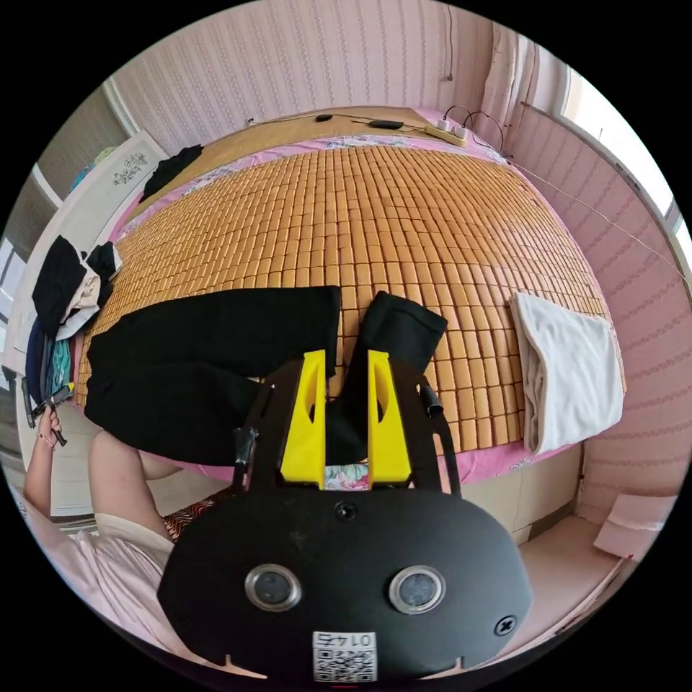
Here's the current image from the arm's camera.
- How far away from the viewer does the point at (336, 457) sit, in cm?
- About 23.6cm
- How far away from the viewer does the point at (231, 298) sit, in cm?
- About 31.5cm
- How far away from the viewer does the point at (293, 327) sit, in cm?
- About 29.3cm
- How far away from the viewer does the point at (403, 350) sit, in cm?
- About 25.9cm
- How far away from the viewer does the point at (319, 211) sit, in cm?
- About 37.3cm
